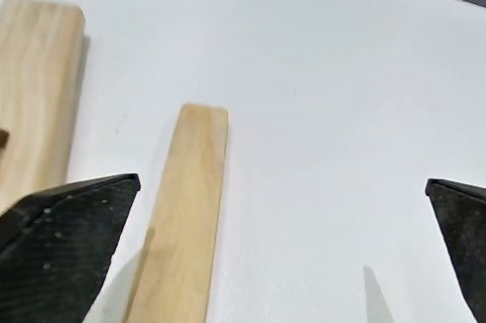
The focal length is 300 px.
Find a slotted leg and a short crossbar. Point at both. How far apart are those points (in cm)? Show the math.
Slotted leg: at (25, 95), depth ≈ 12.8 cm
Short crossbar: at (178, 233), depth ≈ 11.7 cm
Gap in the image plane ≈ 8.9 cm
Depth gap = 12.8 − 11.7 = 1.1 cm
Distance = √(gap in the image plane² + depth gap²) = √(8.9² + 1.1²) = 9.0 cm
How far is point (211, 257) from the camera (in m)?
0.116
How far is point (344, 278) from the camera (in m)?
0.132
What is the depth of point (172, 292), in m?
0.105
